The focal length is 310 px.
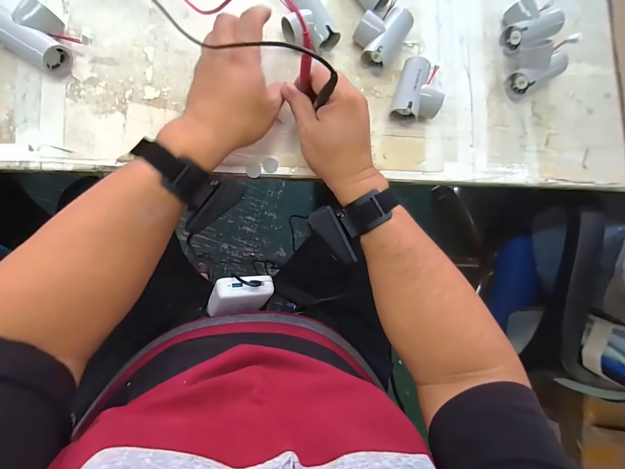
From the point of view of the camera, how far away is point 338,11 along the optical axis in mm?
396

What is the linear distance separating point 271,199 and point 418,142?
0.772 meters

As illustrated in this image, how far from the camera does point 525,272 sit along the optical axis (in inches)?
25.78

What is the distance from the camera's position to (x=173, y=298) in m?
0.612

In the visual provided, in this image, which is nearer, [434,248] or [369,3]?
[434,248]

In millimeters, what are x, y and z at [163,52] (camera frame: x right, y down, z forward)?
(-174, -214, 361)

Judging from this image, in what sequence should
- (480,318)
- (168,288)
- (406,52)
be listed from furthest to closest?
(168,288) > (406,52) > (480,318)

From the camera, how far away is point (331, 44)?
0.385 metres

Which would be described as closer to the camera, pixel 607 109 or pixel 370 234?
pixel 370 234

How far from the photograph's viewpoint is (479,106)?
0.414 meters

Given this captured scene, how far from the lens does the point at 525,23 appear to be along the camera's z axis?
402mm

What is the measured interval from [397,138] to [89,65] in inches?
14.61

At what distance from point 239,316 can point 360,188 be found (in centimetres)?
20.0

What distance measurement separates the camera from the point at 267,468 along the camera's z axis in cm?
19.8

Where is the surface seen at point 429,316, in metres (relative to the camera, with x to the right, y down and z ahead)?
(0.111, 0.078, 0.292)

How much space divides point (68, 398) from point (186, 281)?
1.369 feet

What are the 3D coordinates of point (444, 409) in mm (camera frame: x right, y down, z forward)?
(113, 150, 263)

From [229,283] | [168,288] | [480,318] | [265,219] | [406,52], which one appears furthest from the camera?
[265,219]

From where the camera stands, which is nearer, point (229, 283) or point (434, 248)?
point (434, 248)

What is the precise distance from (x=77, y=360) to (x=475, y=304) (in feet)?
1.155

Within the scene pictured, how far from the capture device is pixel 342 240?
332mm

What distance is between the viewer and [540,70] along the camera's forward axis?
0.395 meters

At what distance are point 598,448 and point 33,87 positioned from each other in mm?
1531
